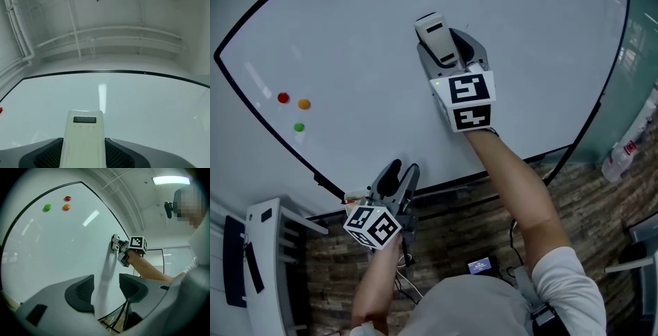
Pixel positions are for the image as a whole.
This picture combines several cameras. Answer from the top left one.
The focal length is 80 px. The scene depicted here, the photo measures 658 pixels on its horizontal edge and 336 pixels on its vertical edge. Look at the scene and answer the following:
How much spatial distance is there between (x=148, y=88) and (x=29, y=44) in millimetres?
2152

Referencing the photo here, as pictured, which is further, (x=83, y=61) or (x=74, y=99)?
(x=83, y=61)

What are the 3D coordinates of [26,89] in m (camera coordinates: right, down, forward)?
(-0.325, 0.007, 0.223)

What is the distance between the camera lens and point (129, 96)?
0.179m

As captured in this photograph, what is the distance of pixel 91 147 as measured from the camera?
0.067m

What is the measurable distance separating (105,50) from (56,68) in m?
1.209

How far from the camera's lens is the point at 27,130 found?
3.62 inches

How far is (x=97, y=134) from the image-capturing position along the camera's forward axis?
0.081m

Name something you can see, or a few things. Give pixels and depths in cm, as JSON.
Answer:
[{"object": "whiteboard", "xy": [153, 108], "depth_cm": 15.2}, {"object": "cream eraser", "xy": [83, 153], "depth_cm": 6.0}]

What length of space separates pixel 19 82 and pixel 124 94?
0.550 m

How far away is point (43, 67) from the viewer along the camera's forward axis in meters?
1.732

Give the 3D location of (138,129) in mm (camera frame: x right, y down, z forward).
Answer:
(60, 72, 115)

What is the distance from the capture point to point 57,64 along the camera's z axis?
66.99 inches

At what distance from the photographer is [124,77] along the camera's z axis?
0.815 feet

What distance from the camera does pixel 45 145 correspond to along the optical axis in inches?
1.79

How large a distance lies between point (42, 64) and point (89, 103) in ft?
8.758

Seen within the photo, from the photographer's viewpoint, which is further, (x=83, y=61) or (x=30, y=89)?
(x=83, y=61)

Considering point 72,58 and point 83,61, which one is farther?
point 72,58
